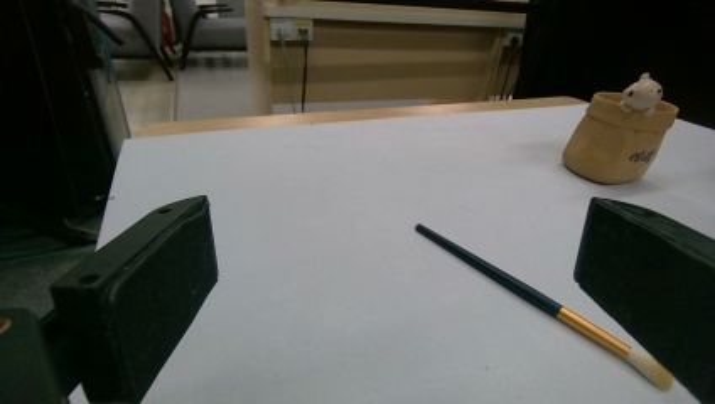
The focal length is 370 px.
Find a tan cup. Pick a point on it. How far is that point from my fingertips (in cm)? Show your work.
Where the fingertips would meet: at (389, 208), depth: about 11.2 cm
Tan cup: at (616, 140), depth: about 34.8 cm
Ahead = object depth - fingertip depth = 34.8 - 11.2 = 23.6 cm
Right of the fingertips: about 23.8 cm
Down from the fingertips: about -6.1 cm
Total distance = sqrt(ahead^2 + right^2 + down^2) = sqrt(23.6^2 + 23.8^2 + (-6.1)^2) = 34.1 cm
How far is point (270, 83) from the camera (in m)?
1.59
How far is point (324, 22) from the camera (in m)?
1.54
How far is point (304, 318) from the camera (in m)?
0.20
